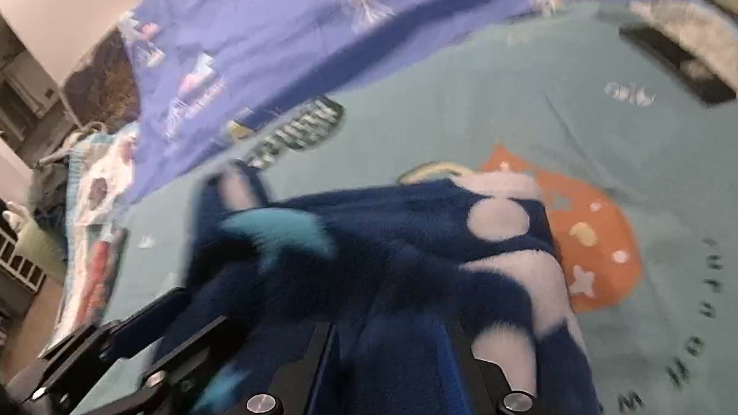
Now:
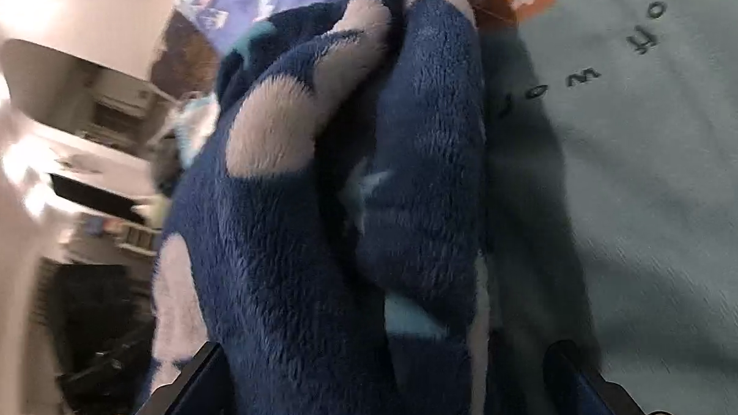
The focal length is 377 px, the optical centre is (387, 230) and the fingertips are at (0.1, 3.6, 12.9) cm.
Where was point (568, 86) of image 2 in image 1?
[618, 410]
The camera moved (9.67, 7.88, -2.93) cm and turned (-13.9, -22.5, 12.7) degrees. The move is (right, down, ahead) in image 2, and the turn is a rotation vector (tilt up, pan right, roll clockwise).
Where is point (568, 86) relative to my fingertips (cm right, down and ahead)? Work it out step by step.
In image 1: (618, 410)
Lens distortion: too large to triangulate
Estimated depth: about 12.4 cm
Right of the camera: about 6.9 cm
Down from the camera: about -5.5 cm
From the fingertips = (right, down, depth) - fingertips = (6.9, -5.5, 12.4) - (0.1, 3.6, 12.9) = (6.8, -9.1, -0.5) cm
Between the fingers? no
